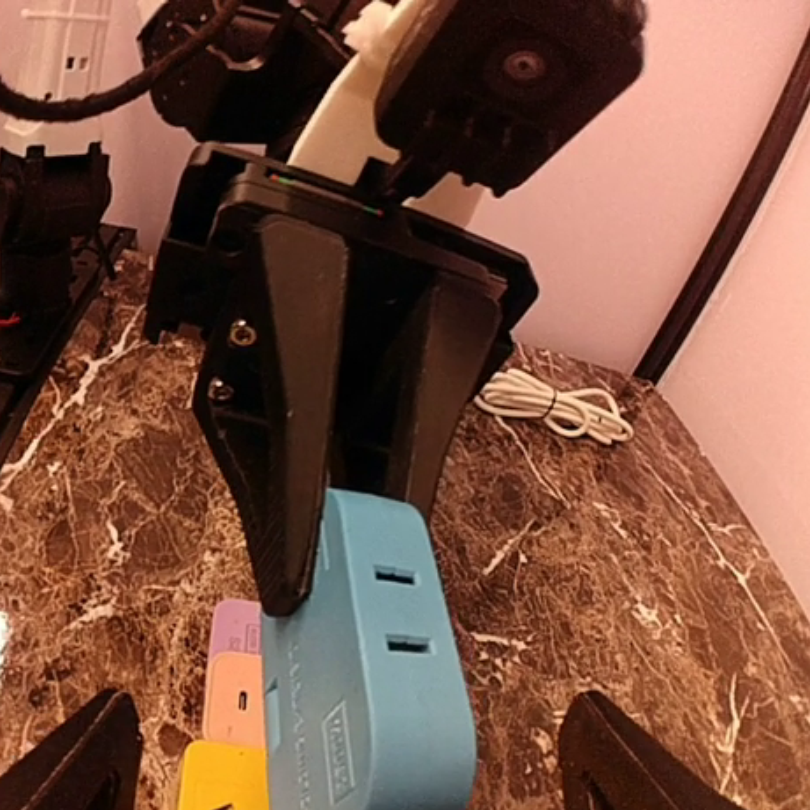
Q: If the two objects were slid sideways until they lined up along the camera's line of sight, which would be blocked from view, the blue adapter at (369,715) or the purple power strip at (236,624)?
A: the purple power strip
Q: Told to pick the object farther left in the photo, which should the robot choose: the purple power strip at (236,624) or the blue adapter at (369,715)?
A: the purple power strip
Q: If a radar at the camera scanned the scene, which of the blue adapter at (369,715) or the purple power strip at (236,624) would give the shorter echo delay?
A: the blue adapter
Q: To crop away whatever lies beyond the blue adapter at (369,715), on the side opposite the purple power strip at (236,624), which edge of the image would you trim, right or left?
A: right
